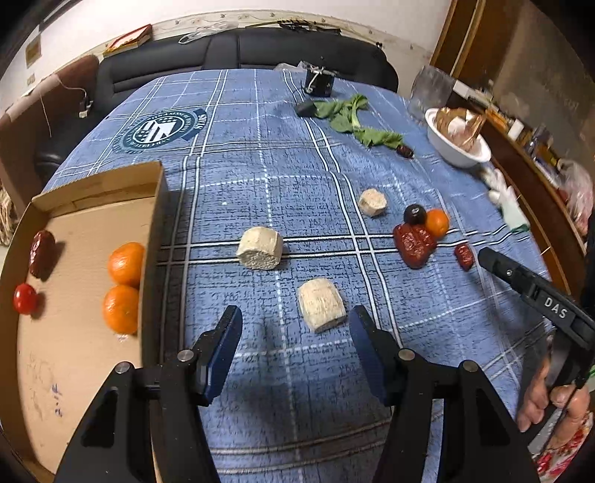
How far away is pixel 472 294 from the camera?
0.617ft

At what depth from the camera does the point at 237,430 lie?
0.349ft

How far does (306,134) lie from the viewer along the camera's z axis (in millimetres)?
286

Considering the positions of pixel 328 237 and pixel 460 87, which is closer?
pixel 328 237

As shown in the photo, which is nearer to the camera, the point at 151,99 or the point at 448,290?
the point at 448,290

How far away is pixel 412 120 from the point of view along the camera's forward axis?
39.6 cm

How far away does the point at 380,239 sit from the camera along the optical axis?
0.675 ft

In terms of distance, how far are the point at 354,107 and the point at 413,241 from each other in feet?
1.046

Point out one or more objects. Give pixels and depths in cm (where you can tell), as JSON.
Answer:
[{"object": "blue-checked counter", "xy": [260, 167], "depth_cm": 22.0}, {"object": "cardboard box", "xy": [93, 208]}]

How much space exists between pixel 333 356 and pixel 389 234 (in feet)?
0.427

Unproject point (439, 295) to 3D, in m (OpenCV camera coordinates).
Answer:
(0.134, 0.043, 0.181)

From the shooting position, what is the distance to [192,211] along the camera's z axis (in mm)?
191

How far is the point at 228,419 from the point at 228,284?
96 millimetres

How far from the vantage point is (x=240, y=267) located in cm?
17.0

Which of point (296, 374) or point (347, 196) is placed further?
point (347, 196)

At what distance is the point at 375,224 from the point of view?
0.701 ft

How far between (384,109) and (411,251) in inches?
15.32

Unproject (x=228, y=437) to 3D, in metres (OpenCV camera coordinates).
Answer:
(-0.043, 0.118, 0.102)
